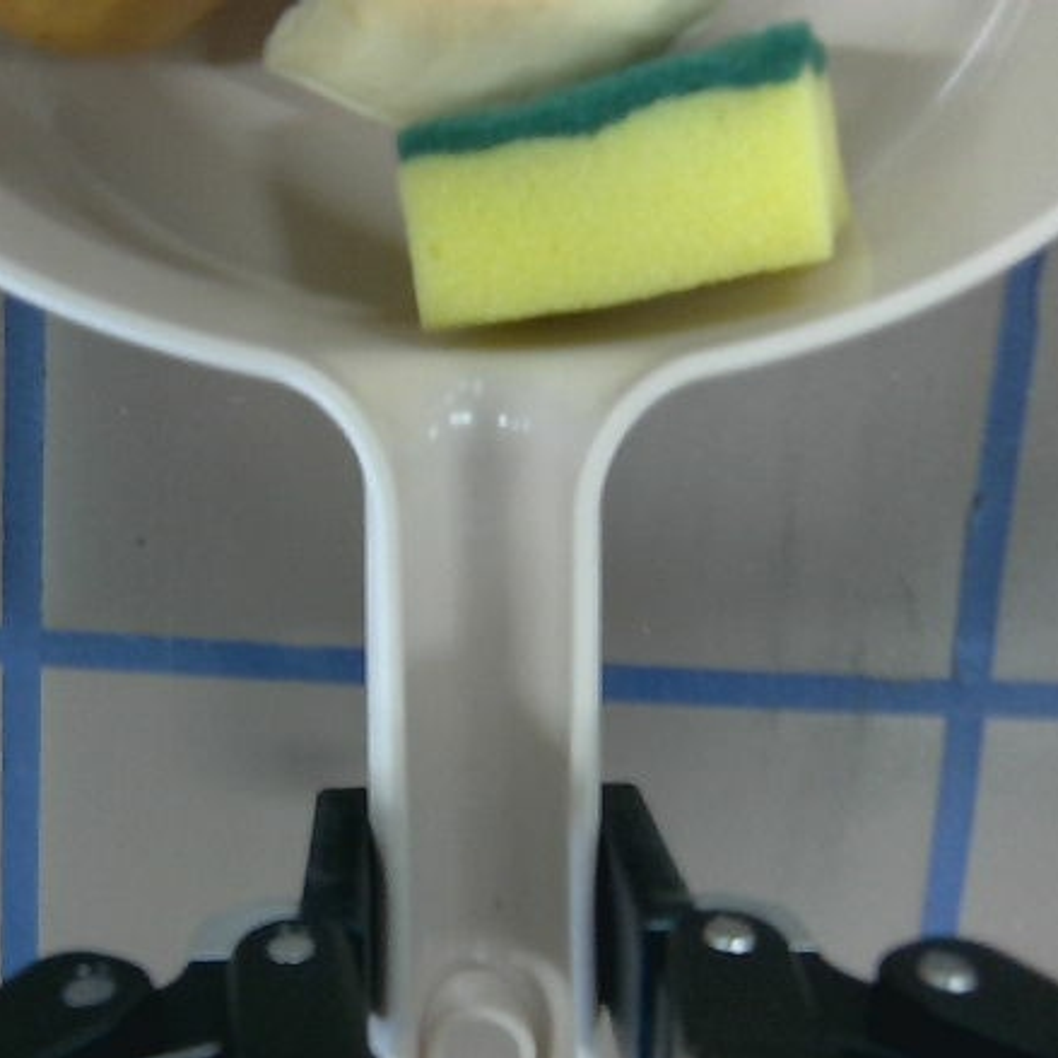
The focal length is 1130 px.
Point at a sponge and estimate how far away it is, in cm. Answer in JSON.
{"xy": [666, 174], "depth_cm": 14.8}
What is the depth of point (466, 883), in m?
0.141
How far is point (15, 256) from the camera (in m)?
0.144
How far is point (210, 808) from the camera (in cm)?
29.0
